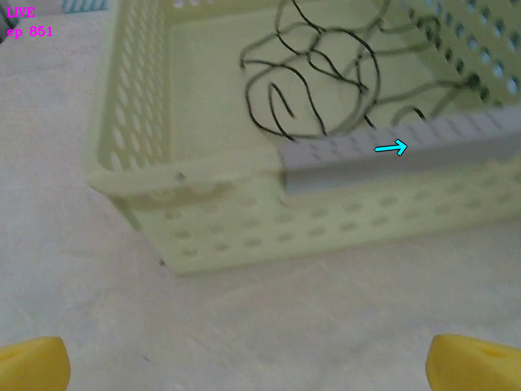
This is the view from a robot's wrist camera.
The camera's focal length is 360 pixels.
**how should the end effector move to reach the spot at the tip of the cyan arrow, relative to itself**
Right by 4.8 cm, up by 4.5 cm, forward by 3.8 cm.

